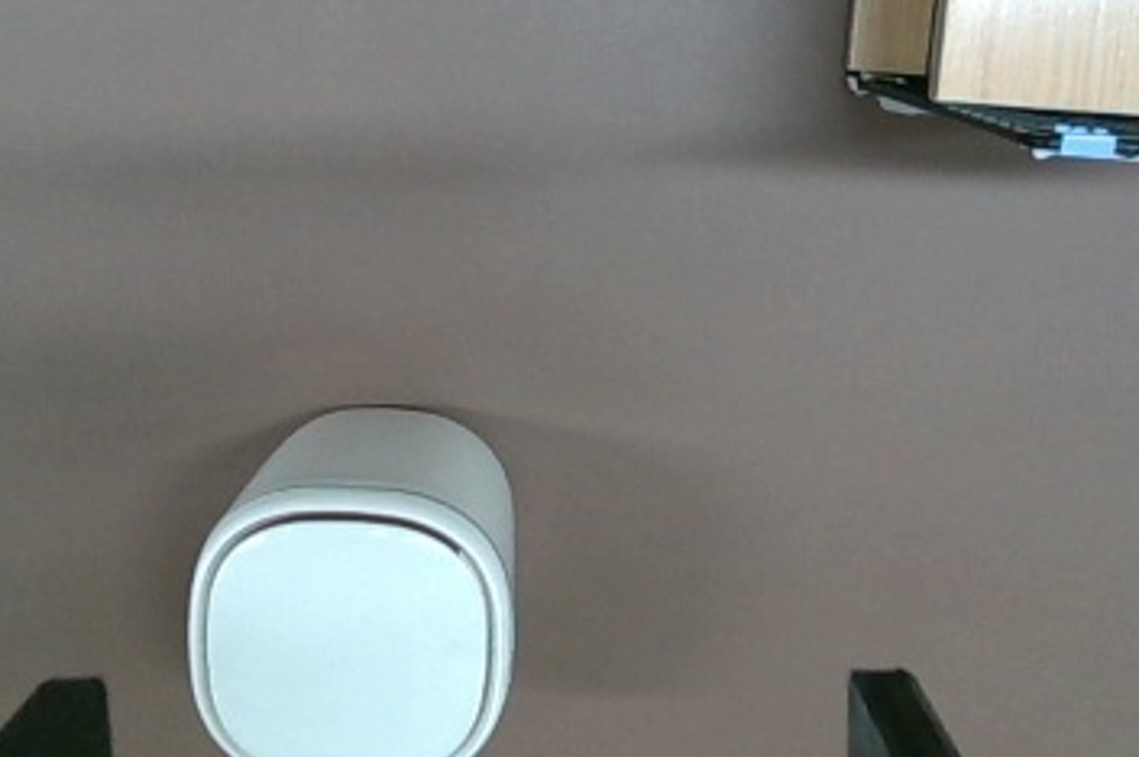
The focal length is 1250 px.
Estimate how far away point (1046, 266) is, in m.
0.605
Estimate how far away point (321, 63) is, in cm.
58.9
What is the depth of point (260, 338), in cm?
61.6
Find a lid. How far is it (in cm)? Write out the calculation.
Pixel: (351, 629)
Opposite edges: (205, 651), (493, 651)
Apparent size = 493 - 205 = 288 px
Real size ~ 11.9 cm
Depth = focal length * real size / apparent size = 1250 * 11.9 / 288 = 51.6 cm
